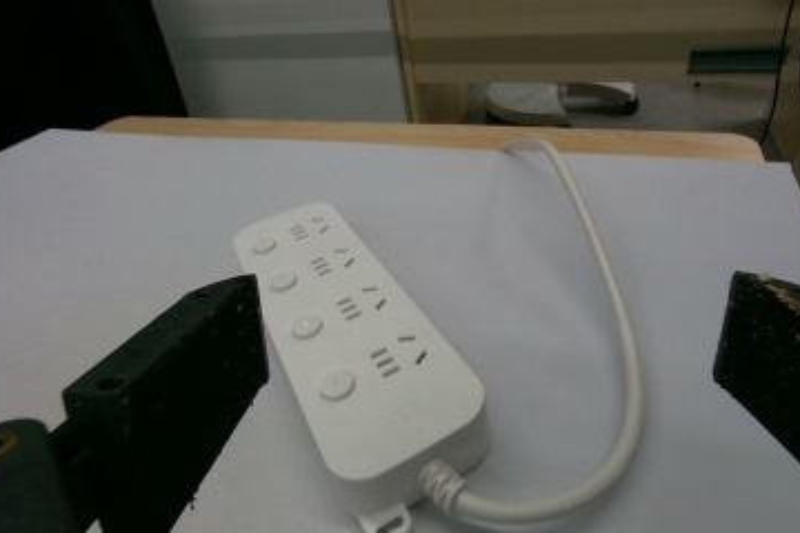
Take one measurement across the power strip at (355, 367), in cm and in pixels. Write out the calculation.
Physical size ~ 6.6 cm
Opposite edges: (296, 392), (439, 332)
Size in the image = sqrt((439 - 296)**2 + (392 - 332)**2) = 155 px
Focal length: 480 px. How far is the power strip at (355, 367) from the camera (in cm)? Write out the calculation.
Distance from the camera = focal length * physical size / size in the image = 480 * 6.6 / 155 = 20.4 cm
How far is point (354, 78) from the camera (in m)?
1.481
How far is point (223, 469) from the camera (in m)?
0.210
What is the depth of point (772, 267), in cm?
27.0
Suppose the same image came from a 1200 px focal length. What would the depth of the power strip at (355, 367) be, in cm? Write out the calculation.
Distance from the camera = focal length * physical size / size in the image = 1200 * 6.6 / 155 = 51.1 cm
